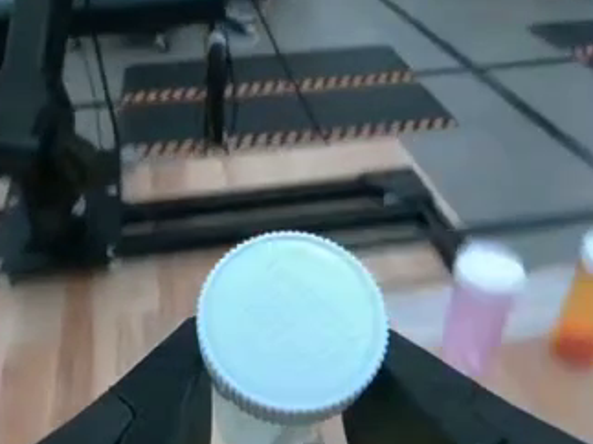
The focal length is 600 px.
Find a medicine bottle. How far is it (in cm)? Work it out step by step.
Location: (290, 327)
Edges: (269, 233), (315, 426)
Size in pixels = √((315 − 269)² + (426 − 233)²) = 198 px
Actual size ≈ 2.8 cm
Distance from the camera = focal length × actual size ÷ size in pixels = 600 × 2.8 ÷ 198 = 8.5 cm
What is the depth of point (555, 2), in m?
3.76
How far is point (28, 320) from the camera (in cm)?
52.8
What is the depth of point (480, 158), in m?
2.28
